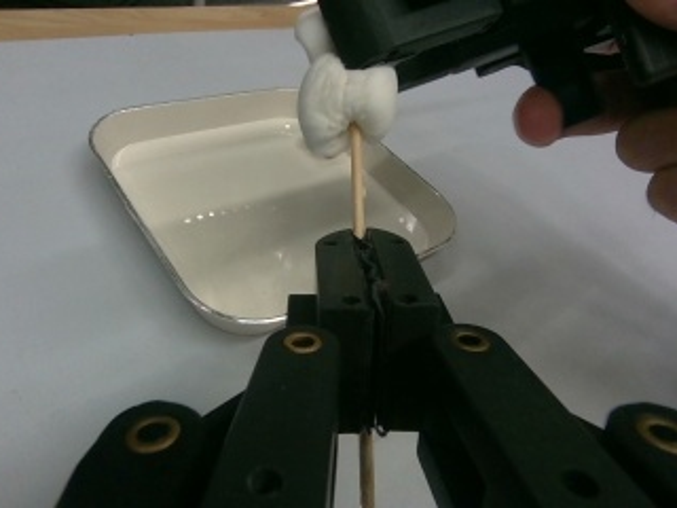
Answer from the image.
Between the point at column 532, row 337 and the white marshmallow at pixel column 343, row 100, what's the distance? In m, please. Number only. 0.172
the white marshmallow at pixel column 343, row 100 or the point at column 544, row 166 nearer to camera white marshmallow at pixel column 343, row 100
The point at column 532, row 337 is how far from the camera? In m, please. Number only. 0.227
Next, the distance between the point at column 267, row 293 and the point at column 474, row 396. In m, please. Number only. 0.149
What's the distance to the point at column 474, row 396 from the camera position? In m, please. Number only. 0.061
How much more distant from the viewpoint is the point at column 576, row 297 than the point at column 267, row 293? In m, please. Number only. 0.054
